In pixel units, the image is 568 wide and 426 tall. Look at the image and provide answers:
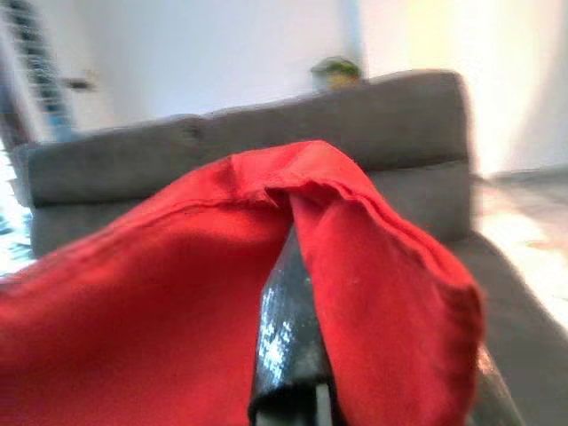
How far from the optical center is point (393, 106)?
0.787m

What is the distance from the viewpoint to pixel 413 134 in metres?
0.797

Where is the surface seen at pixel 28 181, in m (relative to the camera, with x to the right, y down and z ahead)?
(-0.760, -0.082, 1.067)

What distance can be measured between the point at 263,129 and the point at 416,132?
1.134 feet

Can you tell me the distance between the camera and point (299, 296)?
63 mm

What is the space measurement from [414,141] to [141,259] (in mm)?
803

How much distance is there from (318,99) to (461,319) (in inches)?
31.10

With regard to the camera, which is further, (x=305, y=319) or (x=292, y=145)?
(x=292, y=145)

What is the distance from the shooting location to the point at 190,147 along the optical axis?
3.005 ft

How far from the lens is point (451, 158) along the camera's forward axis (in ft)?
2.668

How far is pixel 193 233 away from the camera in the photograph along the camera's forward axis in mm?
87

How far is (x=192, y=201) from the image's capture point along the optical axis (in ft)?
0.294

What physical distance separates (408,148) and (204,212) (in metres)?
0.788

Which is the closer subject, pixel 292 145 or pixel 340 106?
pixel 292 145

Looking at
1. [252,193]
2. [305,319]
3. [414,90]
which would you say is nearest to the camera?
[305,319]

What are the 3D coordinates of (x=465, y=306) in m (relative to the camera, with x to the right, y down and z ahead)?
(0.036, 0.019, 0.071)

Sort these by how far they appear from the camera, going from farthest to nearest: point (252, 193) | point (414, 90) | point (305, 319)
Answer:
point (414, 90) > point (252, 193) > point (305, 319)

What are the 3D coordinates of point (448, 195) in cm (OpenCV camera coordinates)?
(36.8, -3.0, 80.4)

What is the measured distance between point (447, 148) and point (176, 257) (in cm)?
83.7

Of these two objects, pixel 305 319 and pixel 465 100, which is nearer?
pixel 305 319

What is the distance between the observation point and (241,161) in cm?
9.9

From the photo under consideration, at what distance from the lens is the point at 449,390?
71mm
